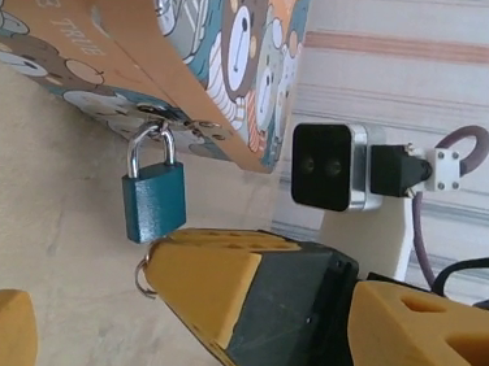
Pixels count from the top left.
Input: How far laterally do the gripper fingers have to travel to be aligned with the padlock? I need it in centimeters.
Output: 1.1 centimetres to the left.
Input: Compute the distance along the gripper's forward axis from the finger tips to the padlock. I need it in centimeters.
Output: 8.4 centimetres.
